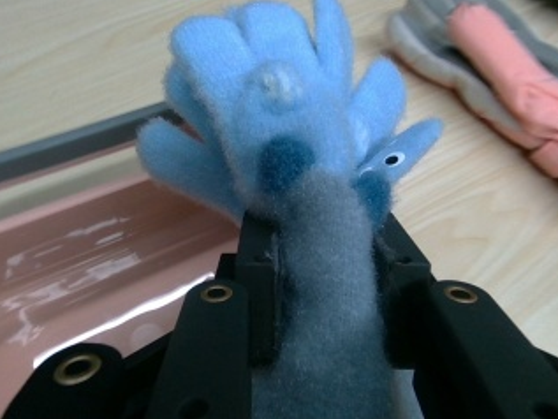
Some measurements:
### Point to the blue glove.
column 296, row 122

